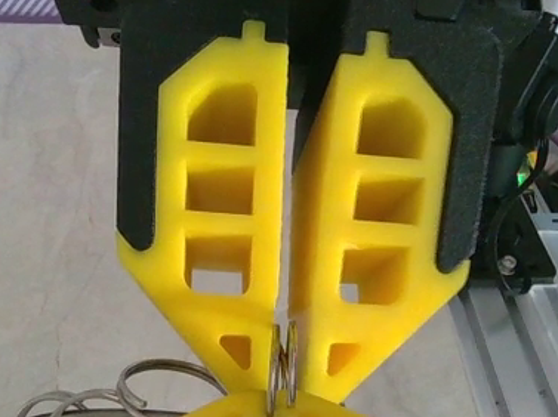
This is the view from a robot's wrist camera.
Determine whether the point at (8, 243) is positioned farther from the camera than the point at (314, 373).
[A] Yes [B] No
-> A
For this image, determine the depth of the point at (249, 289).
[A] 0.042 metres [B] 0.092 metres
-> B
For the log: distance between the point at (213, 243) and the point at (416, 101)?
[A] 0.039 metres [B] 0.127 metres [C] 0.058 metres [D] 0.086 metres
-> A
